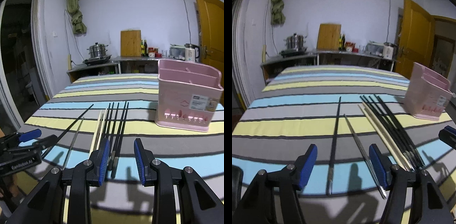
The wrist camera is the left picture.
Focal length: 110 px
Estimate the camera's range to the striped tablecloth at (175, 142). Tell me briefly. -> The camera is 183 mm from the striped tablecloth at (175, 142).
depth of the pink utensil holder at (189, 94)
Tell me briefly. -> Somewhere near 165 mm.
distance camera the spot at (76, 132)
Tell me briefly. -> 259 mm.
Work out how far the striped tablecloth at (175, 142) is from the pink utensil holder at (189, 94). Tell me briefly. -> My estimate is 97 mm.
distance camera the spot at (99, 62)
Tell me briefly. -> The spot at (99, 62) sits about 1272 mm away.
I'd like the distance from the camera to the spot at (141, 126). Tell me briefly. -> The camera is 240 mm from the spot at (141, 126).
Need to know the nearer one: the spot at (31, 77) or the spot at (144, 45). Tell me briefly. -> The spot at (144, 45), I think.
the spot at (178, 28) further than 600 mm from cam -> Yes.
